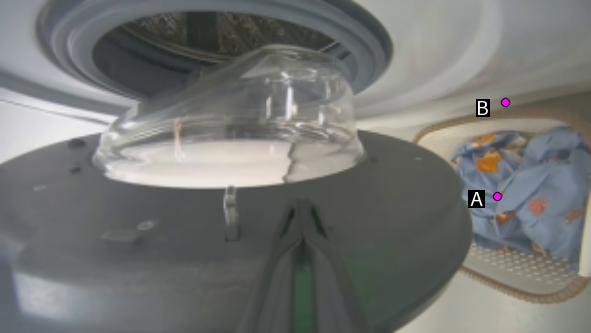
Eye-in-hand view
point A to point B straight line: 15.3 cm.
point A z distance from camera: 34.0 cm.
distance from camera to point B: 26.8 cm.
